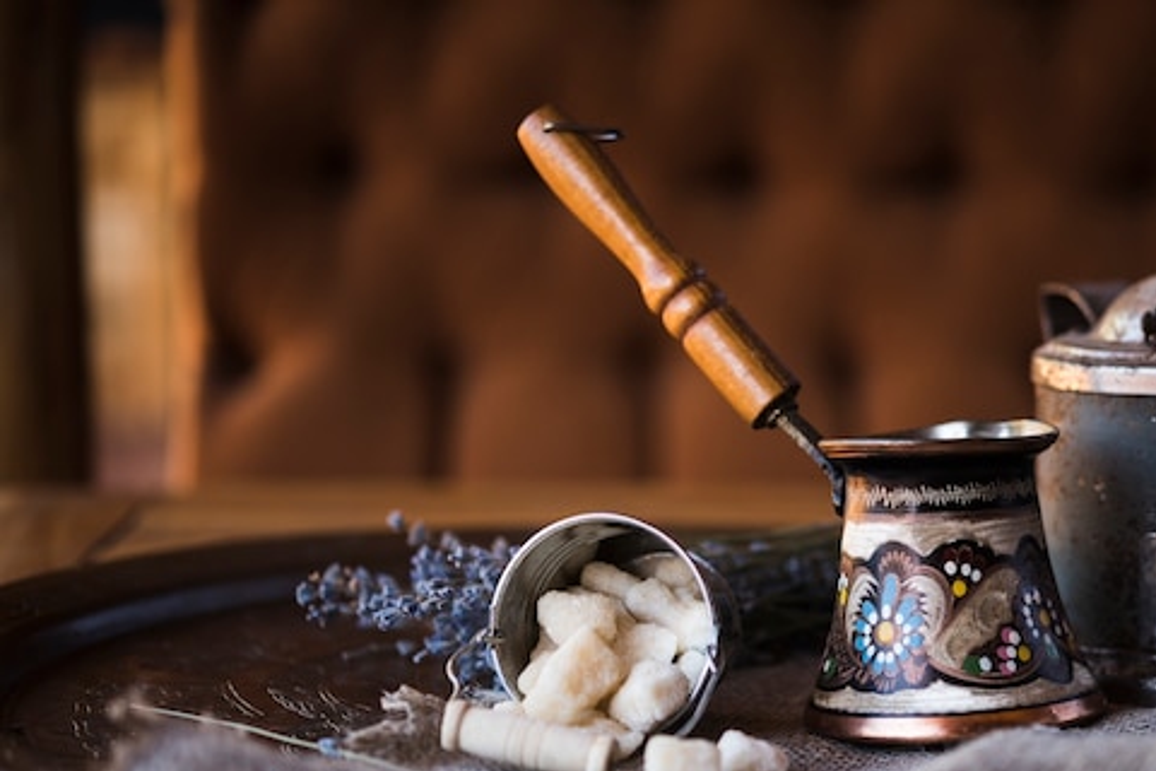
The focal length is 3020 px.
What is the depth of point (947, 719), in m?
0.86
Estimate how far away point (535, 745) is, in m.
0.84
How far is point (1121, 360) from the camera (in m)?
0.91
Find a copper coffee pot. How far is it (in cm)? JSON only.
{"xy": [894, 502], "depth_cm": 86.9}
